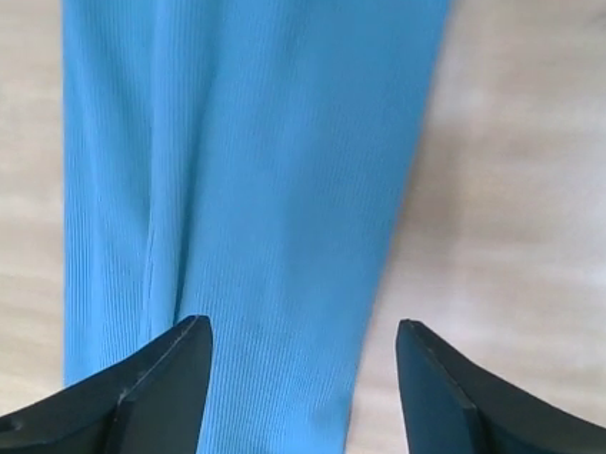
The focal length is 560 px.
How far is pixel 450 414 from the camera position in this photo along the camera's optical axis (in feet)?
0.291

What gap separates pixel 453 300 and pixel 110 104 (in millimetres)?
147

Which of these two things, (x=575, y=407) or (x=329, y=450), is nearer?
(x=575, y=407)

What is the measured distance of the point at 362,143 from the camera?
0.188 metres

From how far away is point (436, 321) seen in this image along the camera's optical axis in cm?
20.3

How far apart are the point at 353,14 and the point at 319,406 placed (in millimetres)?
146

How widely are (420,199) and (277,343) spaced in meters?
0.079

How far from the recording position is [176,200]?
217mm

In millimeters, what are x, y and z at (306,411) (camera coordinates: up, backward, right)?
(-75, -223, 1)

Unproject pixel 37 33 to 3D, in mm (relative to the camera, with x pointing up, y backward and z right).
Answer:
(77, -227, -105)

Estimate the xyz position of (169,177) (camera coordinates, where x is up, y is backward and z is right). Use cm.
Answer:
(1.9, -21.6, -5.1)

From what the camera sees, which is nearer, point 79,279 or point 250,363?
point 250,363

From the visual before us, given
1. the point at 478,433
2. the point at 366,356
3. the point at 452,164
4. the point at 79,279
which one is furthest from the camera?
the point at 79,279

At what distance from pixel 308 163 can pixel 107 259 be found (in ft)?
0.338

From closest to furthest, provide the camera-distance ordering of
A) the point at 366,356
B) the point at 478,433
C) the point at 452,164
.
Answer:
the point at 478,433, the point at 452,164, the point at 366,356

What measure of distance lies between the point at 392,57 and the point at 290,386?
0.129m

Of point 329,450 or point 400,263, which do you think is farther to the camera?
point 329,450

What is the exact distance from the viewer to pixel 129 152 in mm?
220

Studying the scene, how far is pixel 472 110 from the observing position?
0.598ft

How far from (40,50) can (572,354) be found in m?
0.233

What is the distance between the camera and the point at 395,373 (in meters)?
0.213

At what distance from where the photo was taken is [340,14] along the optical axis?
18.6cm

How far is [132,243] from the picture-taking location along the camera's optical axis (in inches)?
9.10
